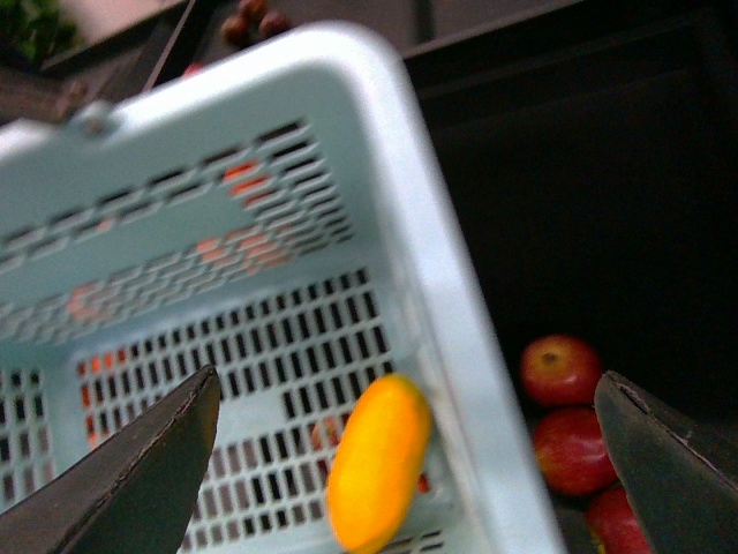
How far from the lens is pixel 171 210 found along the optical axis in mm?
245

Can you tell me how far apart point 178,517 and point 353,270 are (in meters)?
0.291

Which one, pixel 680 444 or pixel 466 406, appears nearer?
pixel 680 444

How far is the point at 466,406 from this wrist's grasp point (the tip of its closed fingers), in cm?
6.9

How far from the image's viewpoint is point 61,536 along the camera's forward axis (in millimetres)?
57

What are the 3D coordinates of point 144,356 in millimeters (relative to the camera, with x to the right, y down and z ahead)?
(-187, 61, 379)

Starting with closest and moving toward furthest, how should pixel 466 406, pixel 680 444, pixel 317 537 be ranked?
pixel 680 444
pixel 466 406
pixel 317 537

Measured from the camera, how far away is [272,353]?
0.369m

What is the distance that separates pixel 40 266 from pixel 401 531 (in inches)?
11.13

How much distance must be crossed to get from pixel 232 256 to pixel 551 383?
31.7 centimetres

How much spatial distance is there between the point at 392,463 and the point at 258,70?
9.15 inches

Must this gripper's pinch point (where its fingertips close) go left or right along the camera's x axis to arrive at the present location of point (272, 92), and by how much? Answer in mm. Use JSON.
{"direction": "left", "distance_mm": 48}

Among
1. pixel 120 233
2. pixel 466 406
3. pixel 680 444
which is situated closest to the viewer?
pixel 680 444

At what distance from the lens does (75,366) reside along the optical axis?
15.11 inches

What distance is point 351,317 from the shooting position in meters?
0.372

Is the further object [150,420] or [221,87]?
[221,87]

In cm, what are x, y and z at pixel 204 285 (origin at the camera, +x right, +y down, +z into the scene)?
(-12.8, 0.2, 35.7)

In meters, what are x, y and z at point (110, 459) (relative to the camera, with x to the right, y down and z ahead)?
(-0.040, 0.027, 0.070)

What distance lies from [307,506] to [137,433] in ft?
1.014

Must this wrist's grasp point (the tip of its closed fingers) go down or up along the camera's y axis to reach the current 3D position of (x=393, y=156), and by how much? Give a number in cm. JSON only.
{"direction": "up", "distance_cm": 7.0}

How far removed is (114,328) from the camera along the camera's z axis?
0.378 meters

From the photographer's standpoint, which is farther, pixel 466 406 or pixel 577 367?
pixel 577 367

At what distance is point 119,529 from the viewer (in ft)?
0.218

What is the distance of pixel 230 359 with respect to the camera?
0.377 metres

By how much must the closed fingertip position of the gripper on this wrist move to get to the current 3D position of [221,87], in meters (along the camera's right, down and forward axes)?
(-0.068, -0.102, 0.086)

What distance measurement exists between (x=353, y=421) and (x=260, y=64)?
0.727 feet

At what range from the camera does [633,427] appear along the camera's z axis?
8.7 cm
